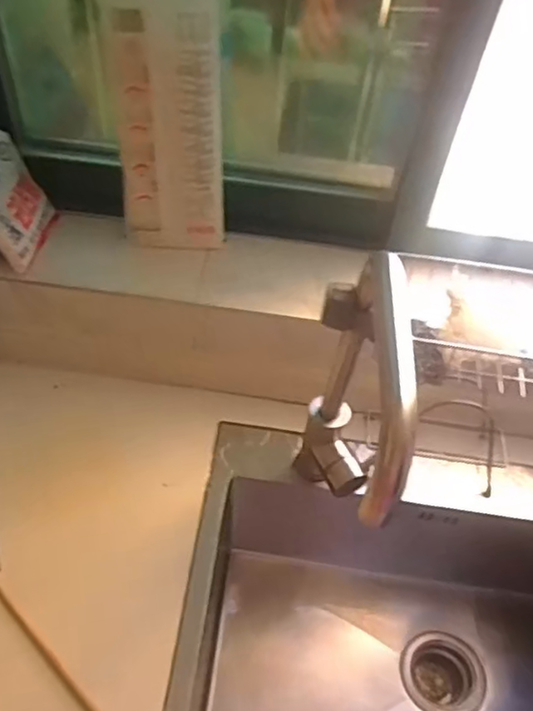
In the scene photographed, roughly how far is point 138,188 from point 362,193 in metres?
0.267

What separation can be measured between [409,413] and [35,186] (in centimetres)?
59.6

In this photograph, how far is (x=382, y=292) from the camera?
1.551ft

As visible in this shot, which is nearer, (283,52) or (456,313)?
(456,313)

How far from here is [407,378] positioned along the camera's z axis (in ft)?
1.360

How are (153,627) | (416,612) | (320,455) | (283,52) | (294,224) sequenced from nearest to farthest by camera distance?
(153,627) → (320,455) → (294,224) → (416,612) → (283,52)

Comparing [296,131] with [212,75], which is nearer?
[212,75]

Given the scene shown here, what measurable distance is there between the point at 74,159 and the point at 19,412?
324 millimetres

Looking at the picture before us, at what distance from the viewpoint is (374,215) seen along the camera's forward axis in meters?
0.785

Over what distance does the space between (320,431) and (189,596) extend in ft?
0.762

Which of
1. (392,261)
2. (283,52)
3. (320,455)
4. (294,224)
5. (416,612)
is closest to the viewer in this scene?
(392,261)

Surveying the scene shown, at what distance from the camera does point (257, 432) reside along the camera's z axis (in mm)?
794

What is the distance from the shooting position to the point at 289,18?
1307 mm

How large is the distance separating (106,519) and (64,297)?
0.269m

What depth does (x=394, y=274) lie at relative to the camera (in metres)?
0.489

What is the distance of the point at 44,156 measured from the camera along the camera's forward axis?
2.573ft

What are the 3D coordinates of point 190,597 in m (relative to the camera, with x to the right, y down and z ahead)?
(-0.082, 0.260, 0.653)

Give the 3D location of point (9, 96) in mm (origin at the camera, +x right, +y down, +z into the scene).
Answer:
(-300, -299, 744)

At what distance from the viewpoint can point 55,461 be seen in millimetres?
744

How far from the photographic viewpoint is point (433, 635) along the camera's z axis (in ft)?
2.802

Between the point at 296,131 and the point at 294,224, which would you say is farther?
the point at 296,131

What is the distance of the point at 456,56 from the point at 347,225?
8.16 inches

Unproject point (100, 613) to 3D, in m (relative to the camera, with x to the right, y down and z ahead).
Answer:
(-0.179, 0.277, 0.646)
